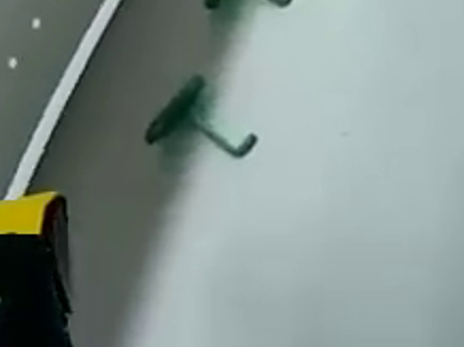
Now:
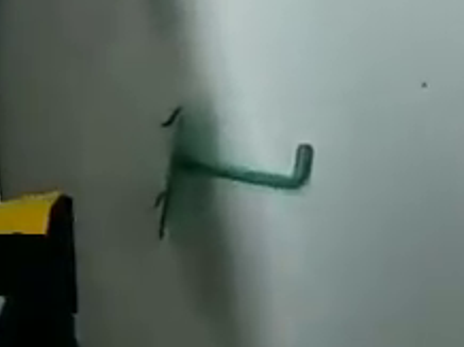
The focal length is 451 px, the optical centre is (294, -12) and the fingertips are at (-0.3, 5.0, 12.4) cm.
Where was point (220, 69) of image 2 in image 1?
[232, 73]
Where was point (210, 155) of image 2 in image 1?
[200, 114]
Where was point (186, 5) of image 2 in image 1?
[233, 35]
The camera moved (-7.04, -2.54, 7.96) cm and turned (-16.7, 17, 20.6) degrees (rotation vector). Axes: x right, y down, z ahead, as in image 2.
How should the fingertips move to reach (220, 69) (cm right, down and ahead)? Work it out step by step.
In image 1: (232, 73)
Lens distortion: small
With the camera's turn undone = (232, 73) rotated by (16.7, -17, -20.6) degrees = (104, -14)
Disparity in x = 104 - 220 = -116 px
Pixels from centre = 104 - 294 = -190 px
Depth = (focal length × move right - pixels from centre × move ahead) / disparity = (451 × (-7.04) - (-190) × 7.96) / (-116) = (-3175.04 - (-1512.4)) / (-116) = -1662.64 / (-116) = 14.3 cm
Right of the camera = (x - centre x) × depth / focal length = (220 - 294) × 14.3 / 451 = -2.3 cm
Down from the camera = (y - centre y) × depth / focal length = (69 - (-12)) × 14.3 / 451 = 2.6 cm
From the fingertips = (right, down, depth) - fingertips = (-2.3, 2.6, 14.3) - (-0.3, 5.0, 12.4) = (-2.0, -2.4, 1.9) cm
Would the fingertips close on that exact spot? no
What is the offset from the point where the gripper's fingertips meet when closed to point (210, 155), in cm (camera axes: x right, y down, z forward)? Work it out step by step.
In image 1: (200, 114)
Lens distortion: large, but it has little effect on this depth
With the camera's turn undone = (200, 114) rotated by (16.7, -17, -20.6) degrees = (89, 37)
Disparity in x = 89 - 210 = -121 px
Pixels from centre = 89 - 294 = -205 px
Depth = (focal length × move right - pixels from centre × move ahead) / disparity = (451 × (-7.04) - (-205) × 7.96) / (-121) = (-3175.04 - (-1631.8)) / (-121) = -1543.24 / (-121) = 12.8 cm
Right of the camera ≈ -2.5 cm
Down from the camera ≈ 5.1 cm
From the fingertips = (right, down, depth) - fingertips = (-2.5, 5.1, 12.8) - (-0.3, 5.0, 12.4) = (-2.2, 0.1, 0.4) cm
Would the fingertips close on that exact spot? maybe
